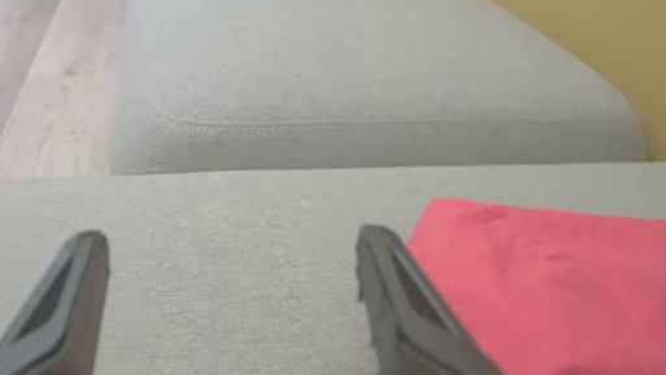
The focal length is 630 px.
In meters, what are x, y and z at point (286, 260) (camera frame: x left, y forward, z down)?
(0.026, 0.352, 0.041)

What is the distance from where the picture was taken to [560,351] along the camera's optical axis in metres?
0.195

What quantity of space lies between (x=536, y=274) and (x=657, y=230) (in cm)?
8.4

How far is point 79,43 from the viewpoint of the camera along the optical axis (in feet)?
5.372

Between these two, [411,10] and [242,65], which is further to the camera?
[411,10]

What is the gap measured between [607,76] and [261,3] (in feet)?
1.428

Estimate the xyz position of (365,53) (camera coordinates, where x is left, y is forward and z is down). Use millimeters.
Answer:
(-33, 703, -145)

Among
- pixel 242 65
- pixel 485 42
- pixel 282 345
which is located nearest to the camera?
pixel 282 345

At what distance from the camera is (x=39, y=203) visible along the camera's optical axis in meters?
0.389

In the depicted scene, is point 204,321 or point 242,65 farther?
point 242,65

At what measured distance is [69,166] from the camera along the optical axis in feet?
3.599

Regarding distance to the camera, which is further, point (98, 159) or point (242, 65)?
point (98, 159)

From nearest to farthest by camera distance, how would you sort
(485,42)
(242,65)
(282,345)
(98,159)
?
(282,345) < (242,65) < (485,42) < (98,159)

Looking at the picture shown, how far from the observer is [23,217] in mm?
372

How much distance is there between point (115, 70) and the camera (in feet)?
4.889

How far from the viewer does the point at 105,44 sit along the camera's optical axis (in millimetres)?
1640

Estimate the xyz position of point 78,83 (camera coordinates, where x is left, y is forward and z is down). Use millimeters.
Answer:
(594, 1413, -246)

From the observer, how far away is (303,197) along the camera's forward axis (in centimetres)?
42.3

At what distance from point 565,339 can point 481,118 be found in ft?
1.577

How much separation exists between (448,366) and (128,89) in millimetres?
649

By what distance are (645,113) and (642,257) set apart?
1.888ft

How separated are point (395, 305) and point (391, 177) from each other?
37.9 centimetres

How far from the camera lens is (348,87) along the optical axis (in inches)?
25.49
